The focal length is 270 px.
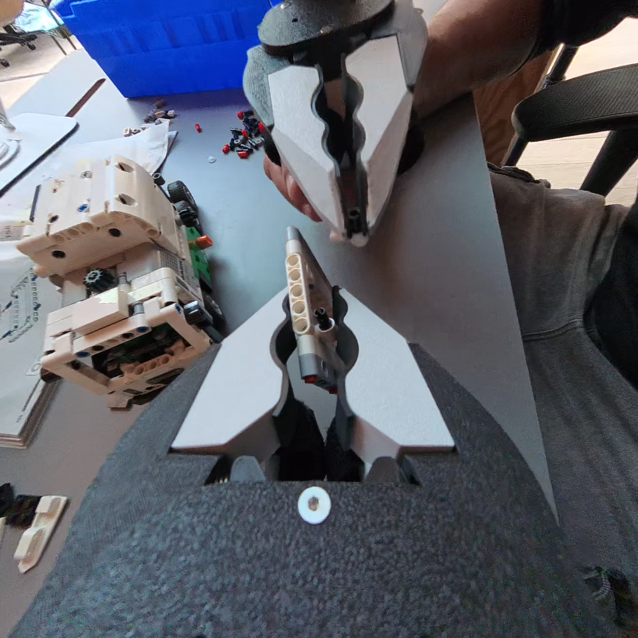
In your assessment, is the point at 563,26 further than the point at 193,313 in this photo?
Yes

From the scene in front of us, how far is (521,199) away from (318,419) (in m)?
0.422

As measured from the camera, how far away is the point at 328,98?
0.505 ft

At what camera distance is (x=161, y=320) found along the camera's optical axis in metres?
0.138

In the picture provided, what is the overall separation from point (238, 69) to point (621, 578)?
0.676 meters

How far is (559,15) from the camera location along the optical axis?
0.774 feet

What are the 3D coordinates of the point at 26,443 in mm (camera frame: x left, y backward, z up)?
(211, -193, -90)

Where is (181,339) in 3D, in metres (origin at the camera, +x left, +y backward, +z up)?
(0.084, -0.164, -0.012)

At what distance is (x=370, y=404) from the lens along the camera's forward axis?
2.90 inches

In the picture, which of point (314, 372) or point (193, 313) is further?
point (193, 313)

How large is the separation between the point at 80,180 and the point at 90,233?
40 millimetres

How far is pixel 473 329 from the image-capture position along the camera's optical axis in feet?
0.601

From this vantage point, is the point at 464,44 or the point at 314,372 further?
the point at 464,44

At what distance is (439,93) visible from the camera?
10.46 inches

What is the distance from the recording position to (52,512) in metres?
0.167

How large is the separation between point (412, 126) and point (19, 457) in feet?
1.104

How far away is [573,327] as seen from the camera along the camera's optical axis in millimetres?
308

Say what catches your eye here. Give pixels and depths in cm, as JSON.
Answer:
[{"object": "beam assembly", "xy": [307, 310], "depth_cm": 10.6}, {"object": "black pin", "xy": [353, 215], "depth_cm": 10.7}, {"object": "white truck model", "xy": [114, 293], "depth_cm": 13.7}]
